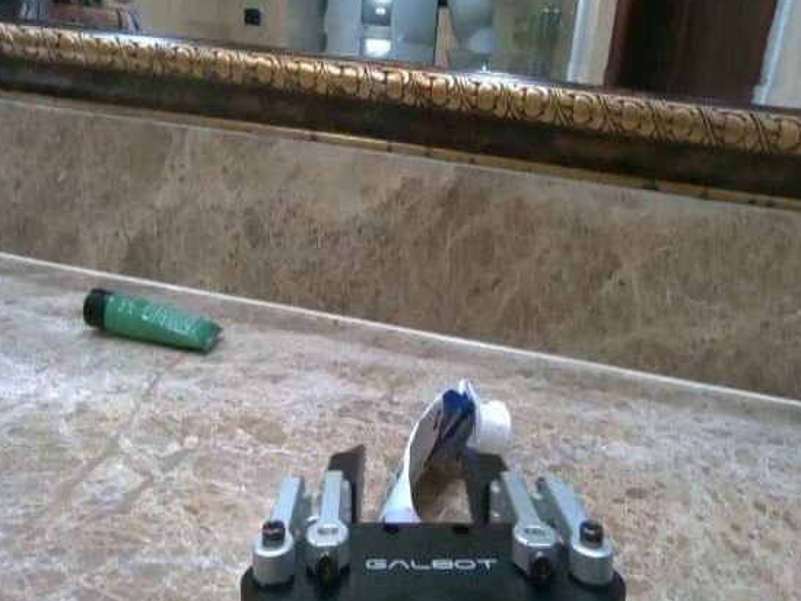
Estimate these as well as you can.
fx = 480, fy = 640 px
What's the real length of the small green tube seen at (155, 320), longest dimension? About 4 in.
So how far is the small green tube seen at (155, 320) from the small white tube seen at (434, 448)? About 9 in.
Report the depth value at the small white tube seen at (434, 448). About 11 in.
